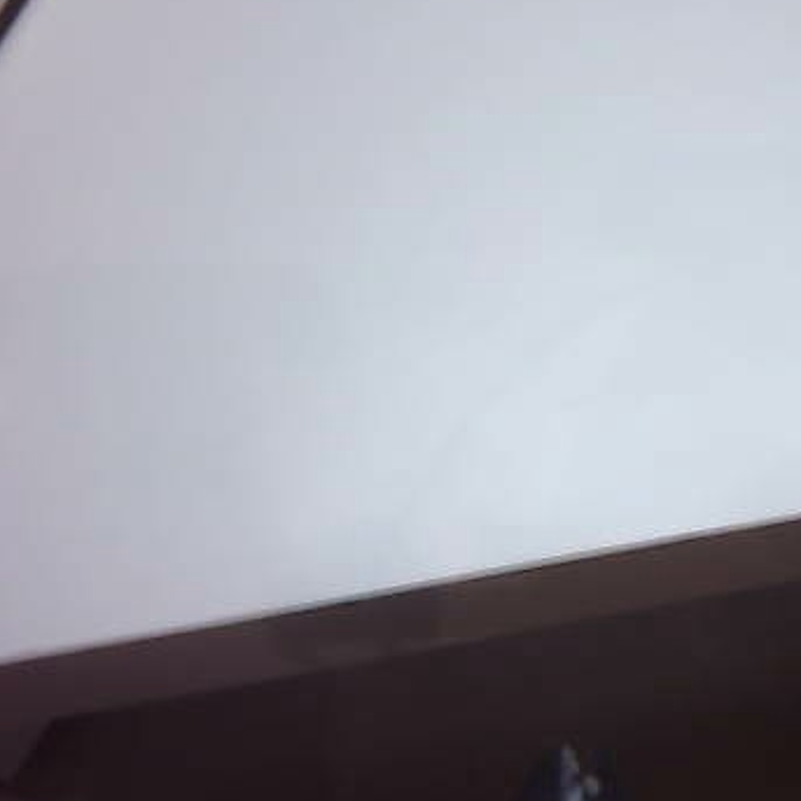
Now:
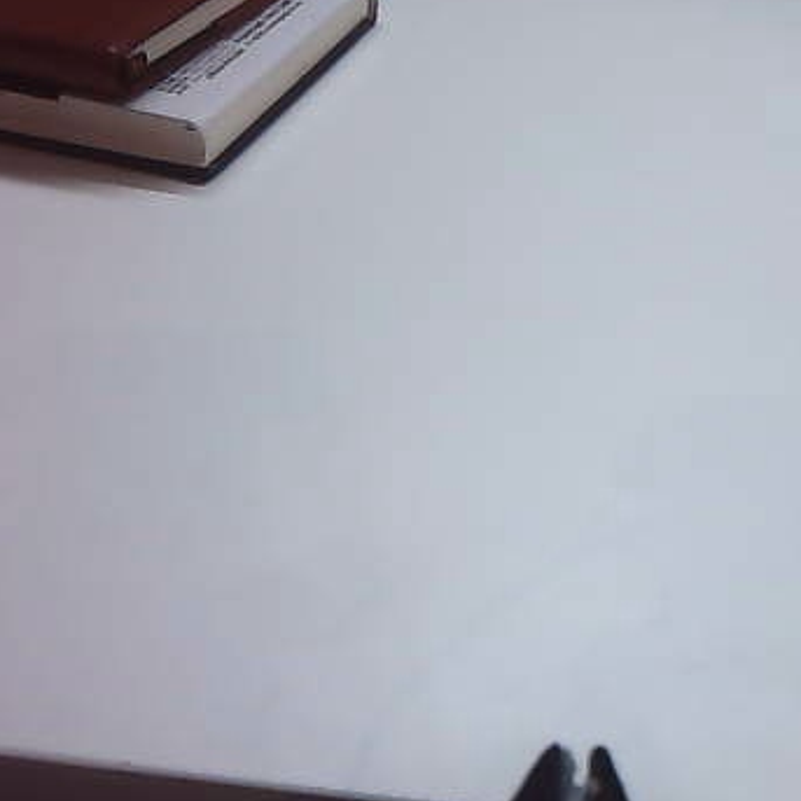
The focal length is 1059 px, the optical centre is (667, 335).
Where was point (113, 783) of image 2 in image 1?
[27, 677]
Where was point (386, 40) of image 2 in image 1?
out of view
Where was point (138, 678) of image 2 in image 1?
[22, 576]
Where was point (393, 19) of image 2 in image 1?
out of view
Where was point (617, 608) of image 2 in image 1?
[492, 368]
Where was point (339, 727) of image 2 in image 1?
[234, 559]
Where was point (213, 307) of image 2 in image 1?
[7, 207]
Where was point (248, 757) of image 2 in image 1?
[150, 613]
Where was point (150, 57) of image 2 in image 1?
out of view
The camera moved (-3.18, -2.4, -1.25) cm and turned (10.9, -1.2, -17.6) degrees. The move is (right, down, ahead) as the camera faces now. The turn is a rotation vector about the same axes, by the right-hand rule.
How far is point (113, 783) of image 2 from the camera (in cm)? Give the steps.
Same point in image 1: (27, 677)
Lens distortion: small
Corrected for the turn = (27, 677) rotated by (-10.9, 1.2, 17.6) degrees = (-91, 681)
Disparity in x = -91 - 113 = -204 px
Pixels from centre = -91 - 667 = -758 px
Depth = (focal length * move right - pixels from centre * move ahead) / disparity = (1059 * (-3.18) - (-758) * (-1.25)) / (-204) = (-3367.62 - 947.5) / (-204) = -4315.12 / (-204) = 21.2 cm
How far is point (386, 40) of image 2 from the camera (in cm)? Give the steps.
Same point in image 1: out of view, so can't triangulate
Depth: about 50.4 cm
